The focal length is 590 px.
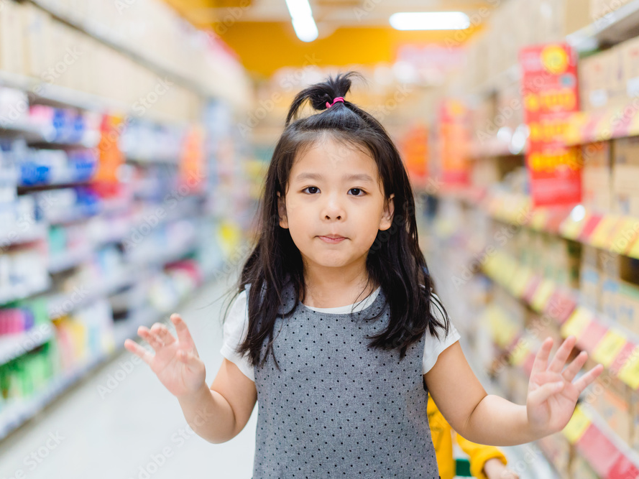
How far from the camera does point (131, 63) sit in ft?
17.7

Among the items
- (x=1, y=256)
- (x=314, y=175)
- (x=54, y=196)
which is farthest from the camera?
(x=54, y=196)

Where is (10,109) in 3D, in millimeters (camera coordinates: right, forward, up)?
(-1664, 3169, 700)

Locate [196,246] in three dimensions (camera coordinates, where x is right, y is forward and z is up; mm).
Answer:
(-1747, 8363, -102)

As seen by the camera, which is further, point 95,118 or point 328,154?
point 95,118

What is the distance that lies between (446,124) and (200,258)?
13.7 ft

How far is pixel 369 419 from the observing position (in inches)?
47.1

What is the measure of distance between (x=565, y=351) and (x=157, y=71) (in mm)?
6213

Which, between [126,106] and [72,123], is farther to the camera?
[126,106]

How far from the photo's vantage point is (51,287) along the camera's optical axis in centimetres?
414

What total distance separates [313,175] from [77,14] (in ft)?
12.2

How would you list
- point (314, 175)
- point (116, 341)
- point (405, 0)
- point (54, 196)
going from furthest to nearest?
point (405, 0) → point (116, 341) → point (54, 196) → point (314, 175)

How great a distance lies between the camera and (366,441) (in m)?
1.19

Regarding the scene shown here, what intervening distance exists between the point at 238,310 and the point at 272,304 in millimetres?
105

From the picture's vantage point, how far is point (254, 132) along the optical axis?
40.0ft

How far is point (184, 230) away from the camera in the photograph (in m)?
7.56

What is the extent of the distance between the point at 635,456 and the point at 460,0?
8959 mm

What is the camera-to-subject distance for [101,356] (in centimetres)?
445

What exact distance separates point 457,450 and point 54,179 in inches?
114

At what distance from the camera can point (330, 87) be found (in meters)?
1.31

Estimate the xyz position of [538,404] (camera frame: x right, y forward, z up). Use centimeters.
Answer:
(40, 107, -30)

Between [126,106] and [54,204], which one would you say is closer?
[54,204]

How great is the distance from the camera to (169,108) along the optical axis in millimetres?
6863
